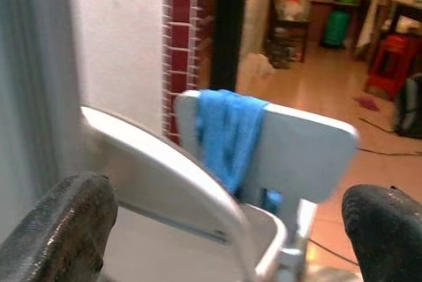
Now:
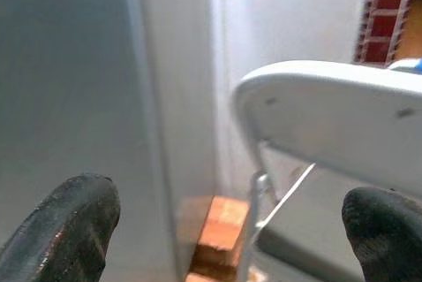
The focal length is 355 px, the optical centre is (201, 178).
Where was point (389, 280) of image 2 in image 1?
on the gripper
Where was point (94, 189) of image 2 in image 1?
on the gripper
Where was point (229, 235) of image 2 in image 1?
hidden
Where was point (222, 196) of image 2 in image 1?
hidden
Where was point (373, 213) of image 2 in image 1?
on the gripper
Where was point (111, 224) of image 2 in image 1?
on the gripper
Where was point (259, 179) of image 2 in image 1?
hidden
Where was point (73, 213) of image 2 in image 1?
on the gripper
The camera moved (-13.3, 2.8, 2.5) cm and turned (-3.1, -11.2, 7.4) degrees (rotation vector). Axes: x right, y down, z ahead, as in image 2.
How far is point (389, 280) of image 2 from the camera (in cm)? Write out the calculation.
In image 1: it moves with the camera, so can't triangulate
Depth by eye ≈ 7.9 cm
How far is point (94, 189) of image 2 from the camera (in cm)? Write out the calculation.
In image 1: it moves with the camera, so can't triangulate
Depth by eye ≈ 8.6 cm
